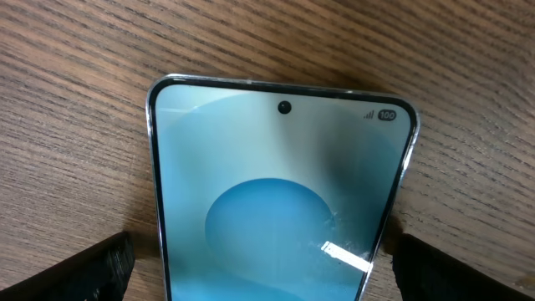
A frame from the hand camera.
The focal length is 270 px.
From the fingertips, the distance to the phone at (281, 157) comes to 3.6 cm.
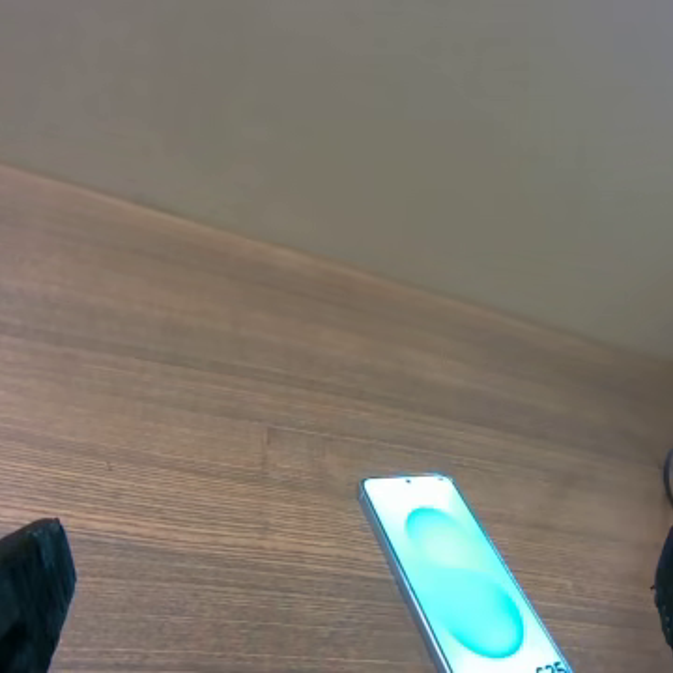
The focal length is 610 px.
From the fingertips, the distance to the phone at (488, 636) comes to 24.7 cm.
